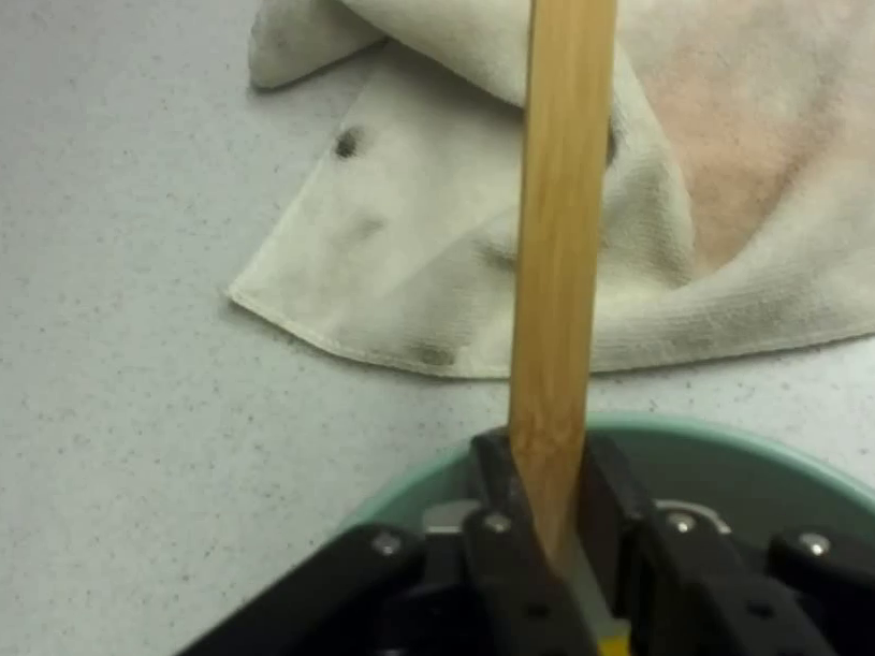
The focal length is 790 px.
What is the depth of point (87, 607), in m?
0.30
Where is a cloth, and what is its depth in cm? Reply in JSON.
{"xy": [822, 213], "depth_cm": 23.9}
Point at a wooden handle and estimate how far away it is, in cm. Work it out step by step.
Position in the image: (555, 374)
Edges: (517, 280), (594, 285)
Span in the image = sqrt((594 - 517)**2 + (285 - 280)**2) = 77 px
True span ~ 1.6 cm
Distance = focal length * true span / span in the image = 790 * 1.6 / 77 = 16.4 cm
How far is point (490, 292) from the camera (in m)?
0.28
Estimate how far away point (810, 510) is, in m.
0.18
